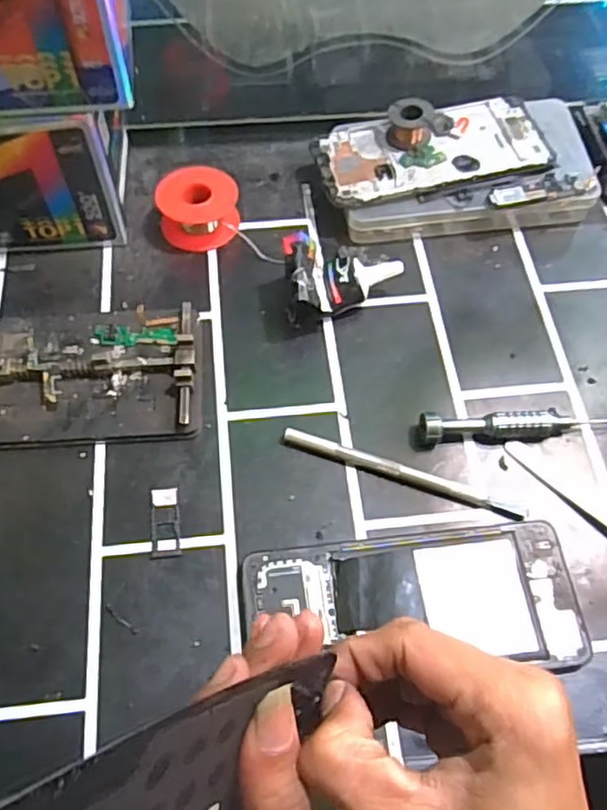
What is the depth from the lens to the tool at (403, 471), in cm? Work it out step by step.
Edges: (282, 435), (524, 515)
Real size parallel to the image plane ≈ 14.2 cm
Size in pixels = √((524 − 282)² + (515 − 435)²) = 255 px
Focal length ≈ 660 px
Depth = focal length × real size / size in pixels = 660 × 14.2 / 255 = 36.8 cm
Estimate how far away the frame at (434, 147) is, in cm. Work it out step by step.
Edges: (319, 169), (535, 124)
Real size parallel to the image plane ≈ 15.2 cm
Size in pixels = √((535 − 319)² + (169 − 124)²) = 221 px
Depth = focal length × real size / size in pixels = 660 × 15.2 / 221 = 45.4 cm
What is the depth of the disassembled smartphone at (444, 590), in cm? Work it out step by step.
Edges: (241, 597), (576, 597)
Real size parallel to the image plane ≈ 16.9 cm
Size in pixels = 576 − 241 = 335 px
Depth = focal length × real size / size in pixels = 660 × 16.9 / 335 = 33.3 cm
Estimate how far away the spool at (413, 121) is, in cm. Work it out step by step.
Edges: (410, 97), (410, 151)
Real size parallel to the image plane ≈ 3.7 cm
Size in pixels = 151 − 97 = 54 px
Depth = focal length × real size / size in pixels = 660 × 3.7 / 54 = 45.2 cm
